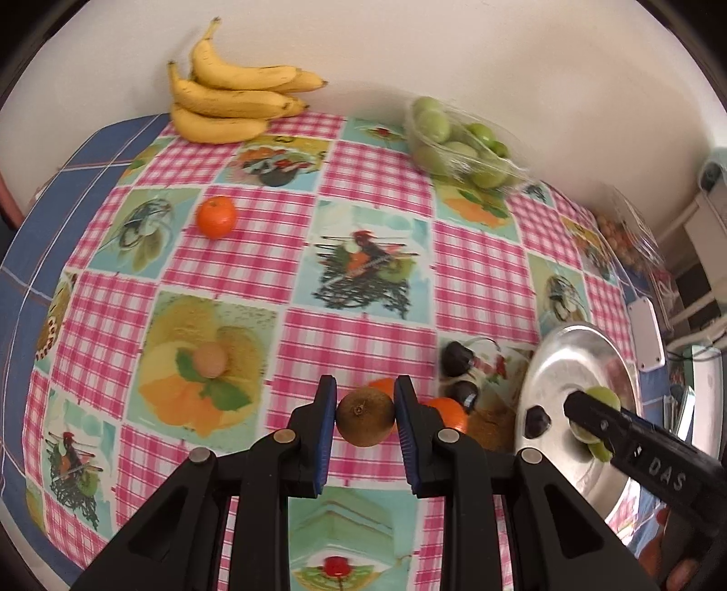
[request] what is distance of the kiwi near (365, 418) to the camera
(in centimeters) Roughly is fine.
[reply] roughly 11 cm
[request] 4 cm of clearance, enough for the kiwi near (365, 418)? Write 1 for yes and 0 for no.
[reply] 1
